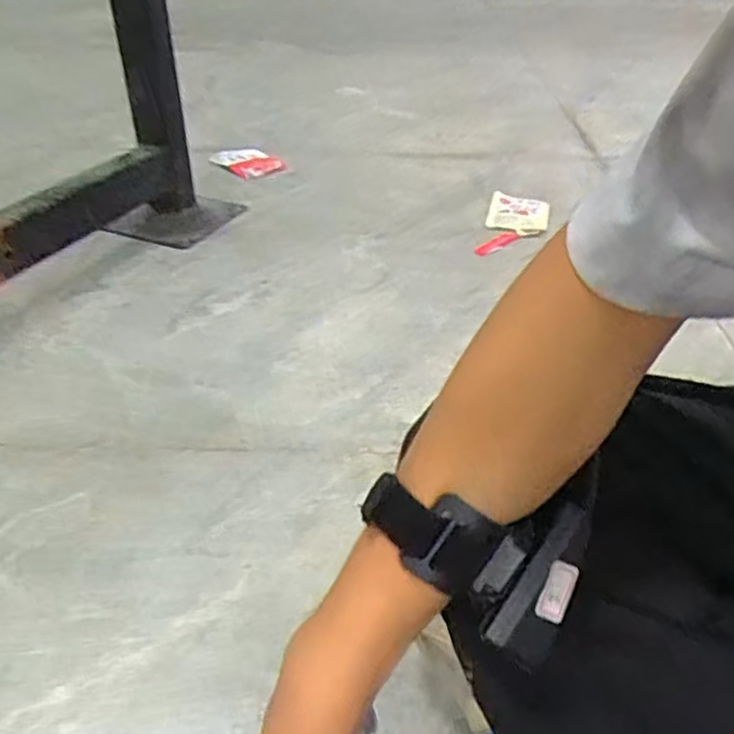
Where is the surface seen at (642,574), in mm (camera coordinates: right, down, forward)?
(124, 93, 314)

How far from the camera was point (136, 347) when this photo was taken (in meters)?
0.769

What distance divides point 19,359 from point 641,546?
2.242ft

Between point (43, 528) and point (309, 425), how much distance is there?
0.243 m

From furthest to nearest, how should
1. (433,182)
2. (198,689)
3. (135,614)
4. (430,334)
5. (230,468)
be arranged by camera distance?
(433,182) > (430,334) > (230,468) > (135,614) > (198,689)

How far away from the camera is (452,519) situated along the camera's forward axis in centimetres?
27.8

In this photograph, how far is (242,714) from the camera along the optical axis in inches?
17.33

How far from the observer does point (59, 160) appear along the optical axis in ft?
4.046

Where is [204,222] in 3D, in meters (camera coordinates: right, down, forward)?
(-0.242, -0.216, 1.042)

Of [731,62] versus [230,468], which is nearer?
[731,62]

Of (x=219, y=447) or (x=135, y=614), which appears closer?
(x=135, y=614)

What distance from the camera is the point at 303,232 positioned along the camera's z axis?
1007 millimetres

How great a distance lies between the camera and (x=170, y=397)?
0.715m

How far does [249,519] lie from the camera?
0.573 metres

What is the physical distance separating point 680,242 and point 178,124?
3.547 feet

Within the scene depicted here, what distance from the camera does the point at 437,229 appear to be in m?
1.016

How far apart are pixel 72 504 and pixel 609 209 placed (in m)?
0.493

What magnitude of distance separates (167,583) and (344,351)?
1.074 feet

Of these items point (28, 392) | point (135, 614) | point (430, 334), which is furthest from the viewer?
point (430, 334)

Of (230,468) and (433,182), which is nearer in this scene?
(230,468)

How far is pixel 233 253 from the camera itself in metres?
0.957

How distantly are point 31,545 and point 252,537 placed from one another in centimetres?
17.3

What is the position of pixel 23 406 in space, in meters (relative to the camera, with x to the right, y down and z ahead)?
(-0.340, 0.039, 0.691)
